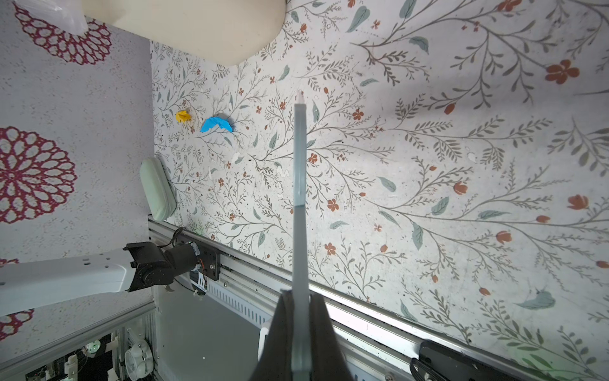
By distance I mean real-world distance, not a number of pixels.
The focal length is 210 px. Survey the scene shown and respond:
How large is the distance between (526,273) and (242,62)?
492 millimetres

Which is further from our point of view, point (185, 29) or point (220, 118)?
point (220, 118)

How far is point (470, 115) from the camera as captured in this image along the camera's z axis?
218mm

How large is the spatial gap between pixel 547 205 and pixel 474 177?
5.7 centimetres

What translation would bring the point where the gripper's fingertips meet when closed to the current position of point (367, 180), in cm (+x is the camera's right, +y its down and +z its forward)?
(8.7, -5.6, 19.0)

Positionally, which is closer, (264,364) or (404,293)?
(264,364)

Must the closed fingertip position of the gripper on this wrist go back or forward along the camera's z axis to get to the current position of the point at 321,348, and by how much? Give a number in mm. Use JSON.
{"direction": "back", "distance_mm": 30}

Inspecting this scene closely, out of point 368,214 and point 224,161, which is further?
point 224,161

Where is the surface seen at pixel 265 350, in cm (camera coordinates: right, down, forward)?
(-1.1, 4.7, 6.4)

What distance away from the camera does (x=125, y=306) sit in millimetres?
699

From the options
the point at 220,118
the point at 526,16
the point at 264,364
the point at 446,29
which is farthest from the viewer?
the point at 220,118

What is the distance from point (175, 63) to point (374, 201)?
60.5 cm

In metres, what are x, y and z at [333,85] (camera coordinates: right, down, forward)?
(0.044, -0.134, 0.304)

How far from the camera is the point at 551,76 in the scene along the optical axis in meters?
0.185

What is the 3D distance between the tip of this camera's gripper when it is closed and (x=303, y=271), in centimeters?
1.4

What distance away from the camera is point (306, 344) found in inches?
2.90

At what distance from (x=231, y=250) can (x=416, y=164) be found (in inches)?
15.59

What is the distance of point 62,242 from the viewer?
1.882 feet

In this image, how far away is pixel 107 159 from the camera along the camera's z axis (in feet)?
2.080

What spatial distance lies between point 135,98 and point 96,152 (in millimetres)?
192

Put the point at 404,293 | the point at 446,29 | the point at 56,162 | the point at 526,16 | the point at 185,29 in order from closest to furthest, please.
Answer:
1. the point at 526,16
2. the point at 446,29
3. the point at 404,293
4. the point at 185,29
5. the point at 56,162

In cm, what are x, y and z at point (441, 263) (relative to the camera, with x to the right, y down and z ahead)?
(15.7, 8.2, 24.1)

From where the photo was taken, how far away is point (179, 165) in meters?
0.584

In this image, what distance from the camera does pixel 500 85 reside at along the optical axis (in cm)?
20.4

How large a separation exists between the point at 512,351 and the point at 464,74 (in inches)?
10.41

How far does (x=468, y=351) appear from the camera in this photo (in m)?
0.231

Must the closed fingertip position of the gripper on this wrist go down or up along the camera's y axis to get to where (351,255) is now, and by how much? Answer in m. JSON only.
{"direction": "down", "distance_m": 0.043}
